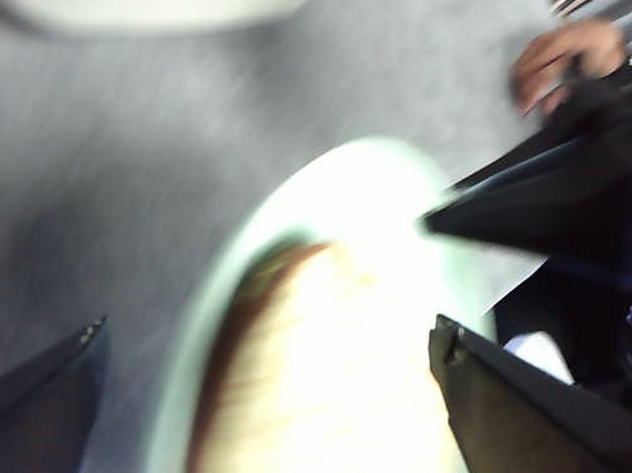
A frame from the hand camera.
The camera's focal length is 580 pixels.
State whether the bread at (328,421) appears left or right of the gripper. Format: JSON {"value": "right"}
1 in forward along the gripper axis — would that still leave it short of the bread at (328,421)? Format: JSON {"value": false}
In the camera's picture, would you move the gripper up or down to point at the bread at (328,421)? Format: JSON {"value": "down"}
